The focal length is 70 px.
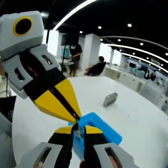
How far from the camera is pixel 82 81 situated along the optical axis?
2.461ft

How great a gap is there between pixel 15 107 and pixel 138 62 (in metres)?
6.123

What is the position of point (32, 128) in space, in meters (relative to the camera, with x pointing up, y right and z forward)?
(-0.168, -0.193, 0.194)

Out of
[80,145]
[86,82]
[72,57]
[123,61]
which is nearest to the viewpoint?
[80,145]

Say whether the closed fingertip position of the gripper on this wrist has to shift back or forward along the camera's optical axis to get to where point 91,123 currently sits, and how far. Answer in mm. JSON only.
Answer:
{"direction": "forward", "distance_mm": 164}

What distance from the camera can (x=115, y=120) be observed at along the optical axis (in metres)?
0.324

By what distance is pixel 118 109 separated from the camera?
42.3 cm

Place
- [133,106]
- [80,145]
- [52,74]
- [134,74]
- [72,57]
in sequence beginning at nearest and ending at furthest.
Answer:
[52,74]
[80,145]
[133,106]
[72,57]
[134,74]

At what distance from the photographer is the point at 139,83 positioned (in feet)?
6.560

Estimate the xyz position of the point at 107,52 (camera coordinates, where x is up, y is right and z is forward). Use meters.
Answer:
(2.436, 1.815, 5.063)

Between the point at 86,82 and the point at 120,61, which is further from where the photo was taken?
the point at 120,61

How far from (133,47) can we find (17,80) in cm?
524.7

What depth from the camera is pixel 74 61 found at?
7.570ft

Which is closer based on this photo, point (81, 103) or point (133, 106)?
point (81, 103)

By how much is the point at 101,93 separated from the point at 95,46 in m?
3.763

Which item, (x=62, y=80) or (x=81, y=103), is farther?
(x=81, y=103)

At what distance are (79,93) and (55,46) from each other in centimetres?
401.6

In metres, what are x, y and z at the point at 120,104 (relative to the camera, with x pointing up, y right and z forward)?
(-0.141, 0.272, 0.480)

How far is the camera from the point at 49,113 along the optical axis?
70mm

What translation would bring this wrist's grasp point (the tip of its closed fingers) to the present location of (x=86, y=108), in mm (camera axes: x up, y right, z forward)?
(-60, 19, 264)

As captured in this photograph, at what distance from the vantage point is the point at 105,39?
151.76 inches

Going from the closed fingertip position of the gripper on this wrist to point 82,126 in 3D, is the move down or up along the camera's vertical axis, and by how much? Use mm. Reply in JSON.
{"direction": "down", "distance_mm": 101}

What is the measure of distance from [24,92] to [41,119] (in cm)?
26.4

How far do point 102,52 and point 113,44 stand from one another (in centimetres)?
103.3

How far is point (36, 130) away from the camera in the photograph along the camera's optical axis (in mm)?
194

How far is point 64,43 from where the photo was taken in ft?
4.993

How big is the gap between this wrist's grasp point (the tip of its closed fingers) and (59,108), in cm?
7.0
